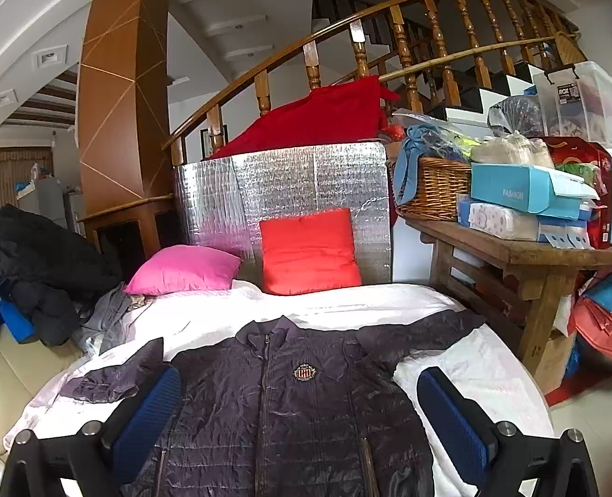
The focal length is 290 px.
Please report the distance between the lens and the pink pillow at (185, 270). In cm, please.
91.2
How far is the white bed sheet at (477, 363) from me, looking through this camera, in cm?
53.0
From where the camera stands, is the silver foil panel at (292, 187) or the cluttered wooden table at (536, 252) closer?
cluttered wooden table
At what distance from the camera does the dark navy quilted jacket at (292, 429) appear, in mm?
410
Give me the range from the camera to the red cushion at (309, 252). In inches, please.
47.8
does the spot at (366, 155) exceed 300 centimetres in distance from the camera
No
